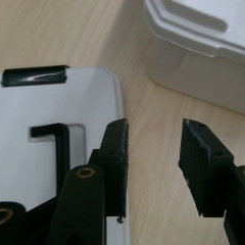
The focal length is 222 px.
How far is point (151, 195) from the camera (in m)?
0.243
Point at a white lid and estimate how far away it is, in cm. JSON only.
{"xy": [16, 153], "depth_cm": 22.2}
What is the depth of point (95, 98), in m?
0.230
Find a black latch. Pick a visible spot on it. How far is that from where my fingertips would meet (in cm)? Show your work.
Where the fingertips would meet: pixel (154, 137), depth: about 11.4 cm
Black latch: pixel (34, 76), depth: about 23.6 cm
Ahead = object depth - fingertip depth = 23.6 - 11.4 = 12.2 cm
Right of the fingertips: about -11.8 cm
Down from the fingertips: about -5.7 cm
Distance = sqrt(ahead^2 + right^2 + down^2) = sqrt(12.2^2 + (-11.8)^2 + (-5.7)^2) = 17.9 cm
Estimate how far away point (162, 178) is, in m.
0.246
